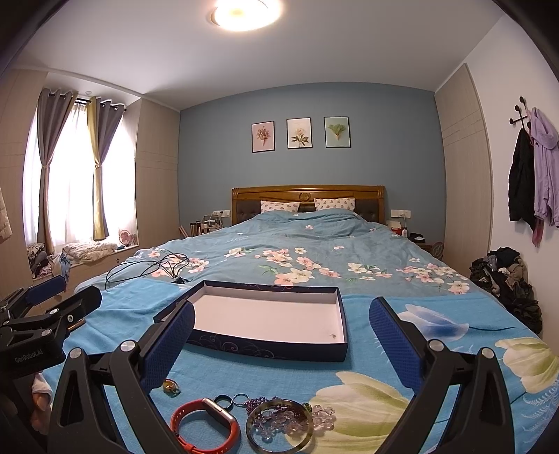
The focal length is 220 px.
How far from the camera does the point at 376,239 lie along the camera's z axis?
138.8cm

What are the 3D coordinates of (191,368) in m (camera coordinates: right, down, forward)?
(-0.118, 0.167, 0.230)

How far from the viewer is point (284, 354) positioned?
0.836 ft

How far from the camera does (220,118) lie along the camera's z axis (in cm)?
250.3

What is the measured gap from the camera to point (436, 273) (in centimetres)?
73.0

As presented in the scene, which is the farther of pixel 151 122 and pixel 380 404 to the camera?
pixel 151 122

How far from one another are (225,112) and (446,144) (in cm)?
287.9

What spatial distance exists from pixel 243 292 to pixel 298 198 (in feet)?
6.679

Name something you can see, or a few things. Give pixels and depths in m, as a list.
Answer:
- bed [366, 366]: 0.230 m

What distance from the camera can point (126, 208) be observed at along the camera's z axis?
213.5 centimetres

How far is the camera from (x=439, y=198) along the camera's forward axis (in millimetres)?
2042

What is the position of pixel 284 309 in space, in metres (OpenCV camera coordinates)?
(0.007, 0.130, 0.397)

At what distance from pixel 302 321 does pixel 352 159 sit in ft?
7.572

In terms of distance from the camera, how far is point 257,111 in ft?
7.795

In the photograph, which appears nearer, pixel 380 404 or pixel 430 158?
pixel 380 404

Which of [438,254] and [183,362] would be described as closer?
[183,362]

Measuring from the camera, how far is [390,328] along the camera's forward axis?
8.3 centimetres

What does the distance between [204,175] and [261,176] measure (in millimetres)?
835
